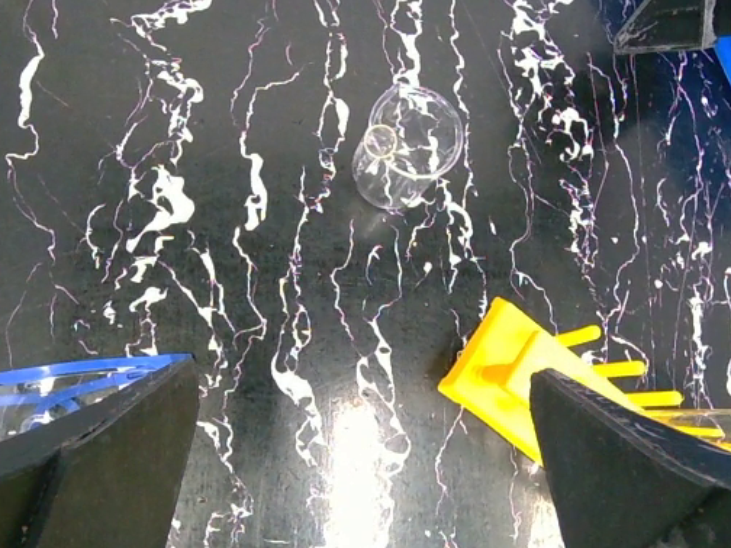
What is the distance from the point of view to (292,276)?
0.371 meters

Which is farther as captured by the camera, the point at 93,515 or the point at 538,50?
the point at 538,50

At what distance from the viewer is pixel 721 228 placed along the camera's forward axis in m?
0.458

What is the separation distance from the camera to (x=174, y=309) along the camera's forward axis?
0.349 m

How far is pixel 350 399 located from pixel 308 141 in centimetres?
17.7

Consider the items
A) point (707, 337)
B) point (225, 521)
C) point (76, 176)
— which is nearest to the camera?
point (225, 521)

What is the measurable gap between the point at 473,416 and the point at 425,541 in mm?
86

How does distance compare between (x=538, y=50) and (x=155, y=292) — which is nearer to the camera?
(x=155, y=292)

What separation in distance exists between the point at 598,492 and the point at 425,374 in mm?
274

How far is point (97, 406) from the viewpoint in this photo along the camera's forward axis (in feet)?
0.348

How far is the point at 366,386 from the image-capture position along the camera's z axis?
0.366 m

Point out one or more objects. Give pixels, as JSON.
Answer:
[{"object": "small clear beaker", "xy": [409, 161]}]

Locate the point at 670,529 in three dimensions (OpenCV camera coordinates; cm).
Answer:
(4.5, 3.8, 8.0)

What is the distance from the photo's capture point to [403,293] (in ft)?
1.264

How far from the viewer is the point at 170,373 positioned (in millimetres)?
129

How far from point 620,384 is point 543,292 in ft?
0.294

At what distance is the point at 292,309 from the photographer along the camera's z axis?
1.201 feet

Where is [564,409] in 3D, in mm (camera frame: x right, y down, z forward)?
(44, 30, 123)
